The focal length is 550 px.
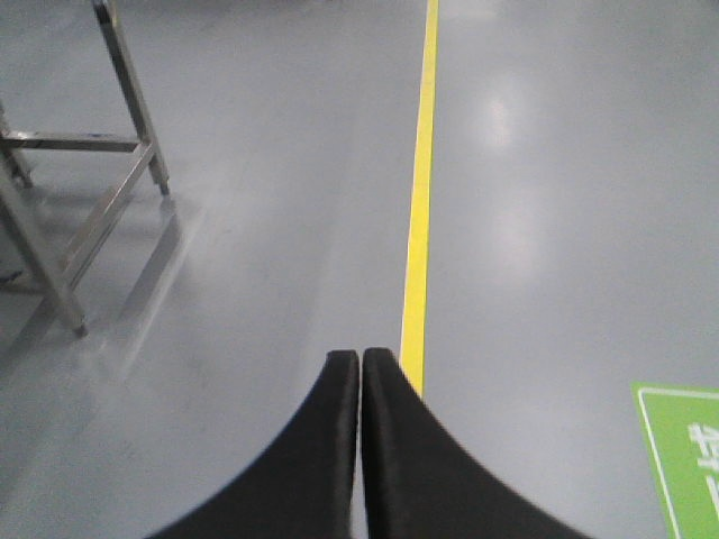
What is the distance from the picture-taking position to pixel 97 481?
1.13 m

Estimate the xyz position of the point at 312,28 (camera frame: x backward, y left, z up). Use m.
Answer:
(-2.733, 0.227, 1.095)

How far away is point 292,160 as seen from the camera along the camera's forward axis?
1937mm

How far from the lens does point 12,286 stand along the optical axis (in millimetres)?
1295

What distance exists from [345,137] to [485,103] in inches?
23.63

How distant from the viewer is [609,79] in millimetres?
2343

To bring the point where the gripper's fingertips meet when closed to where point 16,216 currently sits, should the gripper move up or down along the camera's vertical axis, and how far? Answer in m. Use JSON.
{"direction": "up", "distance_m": 0.100}

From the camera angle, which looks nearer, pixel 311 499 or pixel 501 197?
pixel 311 499

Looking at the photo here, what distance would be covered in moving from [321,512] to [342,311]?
54.42 inches

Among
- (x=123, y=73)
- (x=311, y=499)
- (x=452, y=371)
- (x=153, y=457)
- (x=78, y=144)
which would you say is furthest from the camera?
(x=78, y=144)

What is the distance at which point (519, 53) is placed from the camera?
2.53m

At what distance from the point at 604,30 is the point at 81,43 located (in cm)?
249.1

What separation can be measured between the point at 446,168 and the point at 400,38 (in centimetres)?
105.3

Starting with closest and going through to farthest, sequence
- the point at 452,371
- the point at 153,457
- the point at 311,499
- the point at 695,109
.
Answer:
the point at 311,499, the point at 153,457, the point at 452,371, the point at 695,109

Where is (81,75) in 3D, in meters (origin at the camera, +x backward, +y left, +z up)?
(-2.397, 1.191, 0.754)

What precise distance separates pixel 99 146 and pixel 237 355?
2.771 feet

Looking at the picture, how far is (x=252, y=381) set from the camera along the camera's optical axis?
1.29 m

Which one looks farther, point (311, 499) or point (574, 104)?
point (574, 104)

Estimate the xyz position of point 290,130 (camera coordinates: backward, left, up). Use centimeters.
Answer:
(-206.7, 25.6, 45.0)

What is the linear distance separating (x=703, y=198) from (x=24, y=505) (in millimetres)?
1991

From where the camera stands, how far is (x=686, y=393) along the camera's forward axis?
4.130ft

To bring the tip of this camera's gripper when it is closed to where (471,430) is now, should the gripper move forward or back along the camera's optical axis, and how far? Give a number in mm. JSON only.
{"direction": "forward", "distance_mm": 1073}

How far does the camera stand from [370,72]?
94.53 inches

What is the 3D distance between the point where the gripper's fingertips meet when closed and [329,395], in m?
0.03

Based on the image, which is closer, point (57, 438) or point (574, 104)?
point (57, 438)

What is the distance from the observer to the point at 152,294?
1.49 metres

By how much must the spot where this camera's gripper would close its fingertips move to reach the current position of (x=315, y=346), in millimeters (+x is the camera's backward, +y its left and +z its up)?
(-1237, 108, -203)
